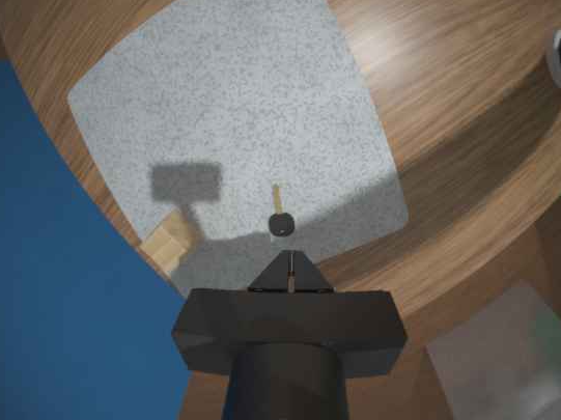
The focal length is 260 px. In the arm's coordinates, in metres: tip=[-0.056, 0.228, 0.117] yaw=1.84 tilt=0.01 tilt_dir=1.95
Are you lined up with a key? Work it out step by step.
Key: pixel (280, 219)
Spot straight below the gripper: (292, 207)
Gap right in the picture ≈ -0.013 m
Gap up in the picture ≈ -0.012 m
Picture right, in the arm's axes = (cos(yaw), sin(yaw)) = (cos(1.84), sin(1.84)) = (-0.266, 0.964)
Picture up, in the arm's axes = (-sin(yaw), cos(yaw)) = (-0.964, -0.266)
Move = gap right × picture right + gap up × picture up = -0.013 × (-0.266, 0.964) + (-0.012) × (-0.964, -0.266) = (0.015, -0.009) m
Target = tip + move = (-0.056, 0.228) + (0.015, -0.009) = (-0.041, 0.219) m
Length of the move = √(0.015² + (-0.009)²) = 0.017 m
Lined up (within 0.02 m)? 0.017 < 0.02, so yes
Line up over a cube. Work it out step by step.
Cube: pixel (172, 242)
Spot straight below the gripper: (292, 207)
Gap right in the picture ≈ -0.121 m
Gap up in the picture ≈ -0.018 m
Picture right, in the arm's axes = (cos(yaw), sin(yaw)) = (cos(1.84), sin(1.84)) = (-0.266, 0.964)
Picture up, in the arm's axes = (-sin(yaw), cos(yaw)) = (-0.964, -0.266)
Move = gap right × picture right + gap up × picture up = -0.121 × (-0.266, 0.964) + (-0.018) × (-0.964, -0.266) = (0.050, -0.112) m
Target = tip + move = (-0.056, 0.228) + (0.050, -0.112) = (-0.006, 0.116) m
Length of the move = √(0.050² + (-0.112)²) = 0.123 m
Lined up already (within 0.02 m)? 0.123 ≥ 0.02, so no
